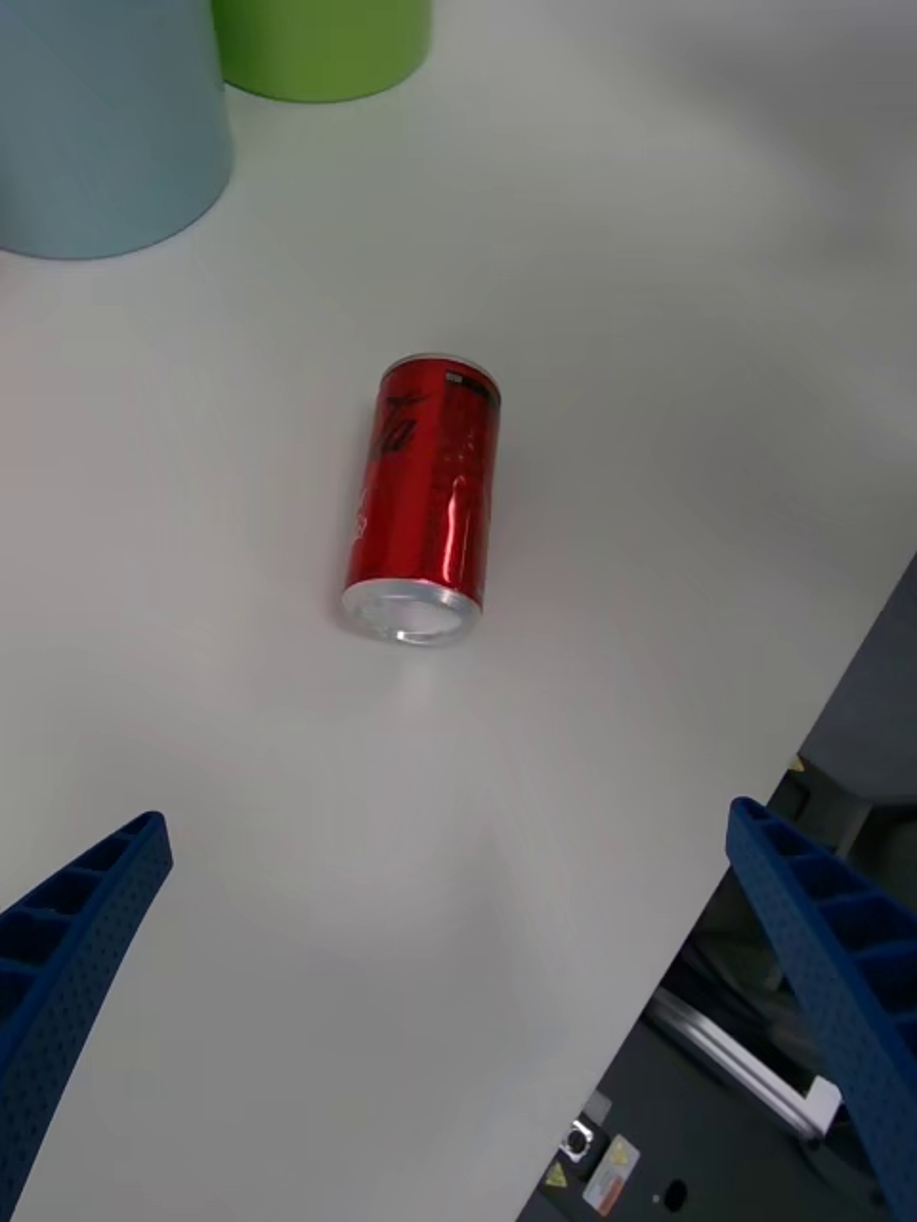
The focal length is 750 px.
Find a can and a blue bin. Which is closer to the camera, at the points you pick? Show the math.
Can: pixel (419, 554), depth ≈ 25.8 cm
Blue bin: pixel (96, 128), depth ≈ 30.3 cm
Depths: 25.8 < 30.3
Answer: can
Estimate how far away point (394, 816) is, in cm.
27.4
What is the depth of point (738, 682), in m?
0.31
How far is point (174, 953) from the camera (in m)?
0.25
